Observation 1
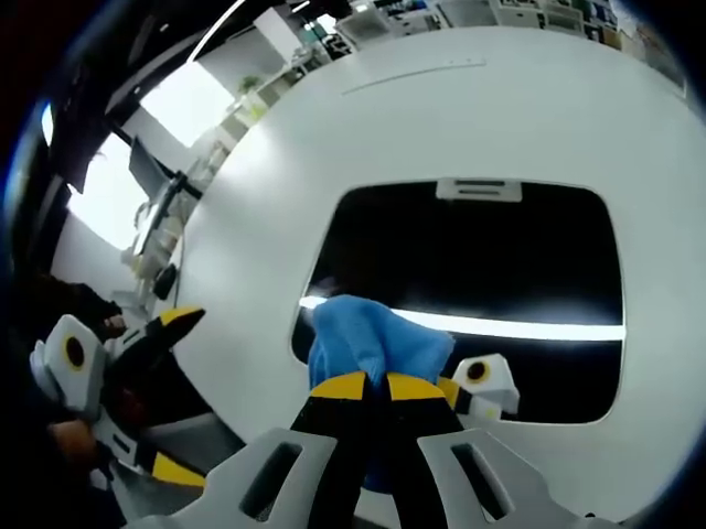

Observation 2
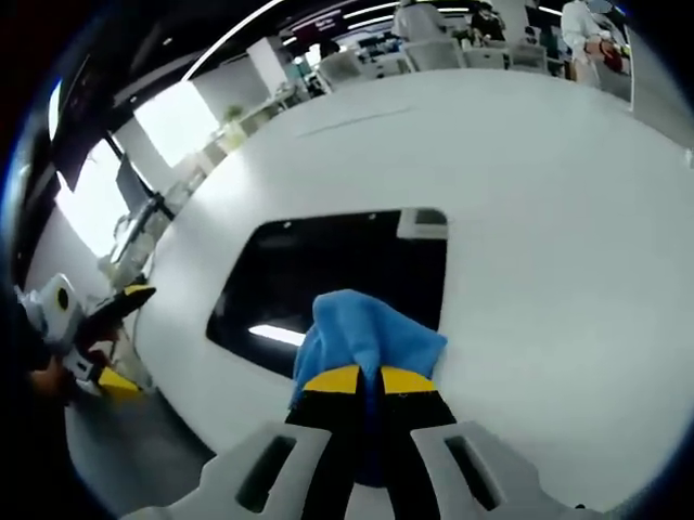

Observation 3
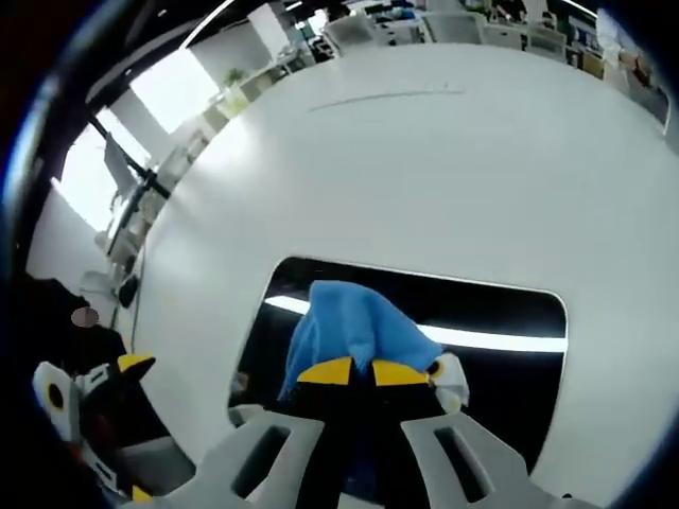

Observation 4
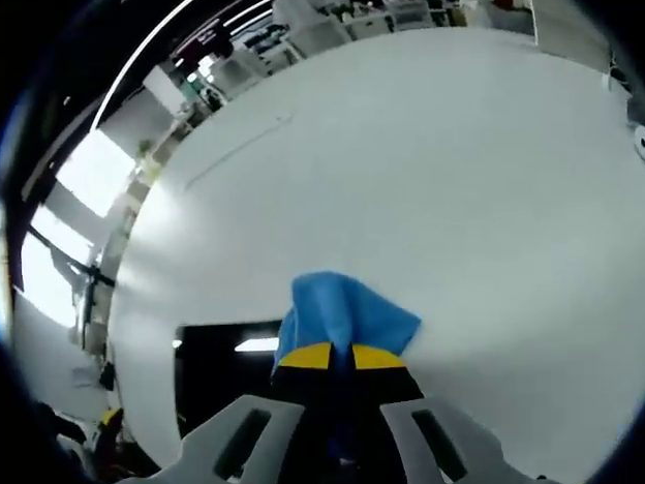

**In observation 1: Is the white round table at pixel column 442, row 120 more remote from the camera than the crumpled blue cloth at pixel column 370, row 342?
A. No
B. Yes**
B. Yes

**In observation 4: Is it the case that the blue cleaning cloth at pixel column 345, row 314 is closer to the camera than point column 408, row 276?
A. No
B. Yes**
B. Yes

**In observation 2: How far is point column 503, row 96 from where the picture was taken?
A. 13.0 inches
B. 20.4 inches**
A. 13.0 inches

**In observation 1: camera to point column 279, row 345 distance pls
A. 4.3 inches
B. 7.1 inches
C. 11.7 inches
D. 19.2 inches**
B. 7.1 inches

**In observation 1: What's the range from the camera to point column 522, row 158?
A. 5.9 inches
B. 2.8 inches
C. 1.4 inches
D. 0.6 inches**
A. 5.9 inches

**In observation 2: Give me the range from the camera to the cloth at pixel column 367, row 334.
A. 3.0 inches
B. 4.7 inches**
B. 4.7 inches

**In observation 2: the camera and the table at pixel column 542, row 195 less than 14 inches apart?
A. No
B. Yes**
B. Yes

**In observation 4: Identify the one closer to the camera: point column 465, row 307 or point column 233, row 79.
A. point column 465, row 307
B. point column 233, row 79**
A. point column 465, row 307

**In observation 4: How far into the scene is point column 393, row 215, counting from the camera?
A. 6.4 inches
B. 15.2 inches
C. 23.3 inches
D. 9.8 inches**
A. 6.4 inches

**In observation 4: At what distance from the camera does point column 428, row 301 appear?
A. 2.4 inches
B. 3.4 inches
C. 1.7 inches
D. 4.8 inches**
D. 4.8 inches

